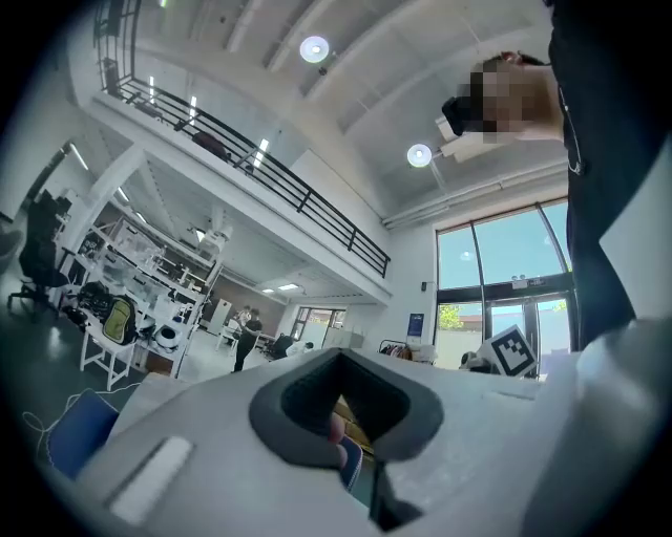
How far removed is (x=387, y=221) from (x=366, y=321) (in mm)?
2745

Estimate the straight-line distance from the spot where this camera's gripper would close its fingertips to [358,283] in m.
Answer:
2.837

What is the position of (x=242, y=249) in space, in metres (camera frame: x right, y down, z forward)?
(-2.317, -0.520, 3.528)

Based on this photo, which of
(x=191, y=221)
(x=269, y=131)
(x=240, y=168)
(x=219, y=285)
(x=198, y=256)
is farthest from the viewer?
(x=219, y=285)

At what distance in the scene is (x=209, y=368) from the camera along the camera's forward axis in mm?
2341

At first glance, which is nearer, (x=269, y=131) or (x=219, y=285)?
(x=269, y=131)

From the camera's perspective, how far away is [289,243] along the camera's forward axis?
2209 millimetres

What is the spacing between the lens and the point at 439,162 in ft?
9.842

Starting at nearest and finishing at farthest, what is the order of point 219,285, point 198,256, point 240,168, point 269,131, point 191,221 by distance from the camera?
point 198,256
point 240,168
point 191,221
point 269,131
point 219,285

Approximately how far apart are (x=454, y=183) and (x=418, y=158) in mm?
1373

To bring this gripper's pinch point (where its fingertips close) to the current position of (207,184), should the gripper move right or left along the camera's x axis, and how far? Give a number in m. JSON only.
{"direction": "left", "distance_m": 1.648}

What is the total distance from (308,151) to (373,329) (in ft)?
14.186

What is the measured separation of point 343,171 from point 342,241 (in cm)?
187.9

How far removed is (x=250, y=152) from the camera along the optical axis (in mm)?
2094

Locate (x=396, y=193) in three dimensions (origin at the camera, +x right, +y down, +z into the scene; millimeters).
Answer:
(1771, -2298, 4303)

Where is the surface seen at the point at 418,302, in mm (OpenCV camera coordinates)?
(1635, 651, 2952)

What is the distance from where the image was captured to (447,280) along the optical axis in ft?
9.696

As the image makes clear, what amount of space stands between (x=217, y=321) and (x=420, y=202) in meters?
7.611

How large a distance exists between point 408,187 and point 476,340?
4.099 m

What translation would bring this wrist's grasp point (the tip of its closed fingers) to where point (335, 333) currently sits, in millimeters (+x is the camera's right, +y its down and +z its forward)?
(-42, 1444, 3517)

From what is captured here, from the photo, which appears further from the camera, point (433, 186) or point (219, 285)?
point (219, 285)

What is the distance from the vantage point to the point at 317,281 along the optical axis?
12.990 feet

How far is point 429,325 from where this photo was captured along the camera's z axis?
2556 mm

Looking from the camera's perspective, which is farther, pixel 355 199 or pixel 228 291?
pixel 228 291

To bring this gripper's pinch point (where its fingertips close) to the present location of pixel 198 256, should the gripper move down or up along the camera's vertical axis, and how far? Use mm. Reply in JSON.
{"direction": "up", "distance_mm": 216}

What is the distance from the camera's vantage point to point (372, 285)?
3.151 metres

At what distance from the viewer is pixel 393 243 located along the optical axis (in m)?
4.245
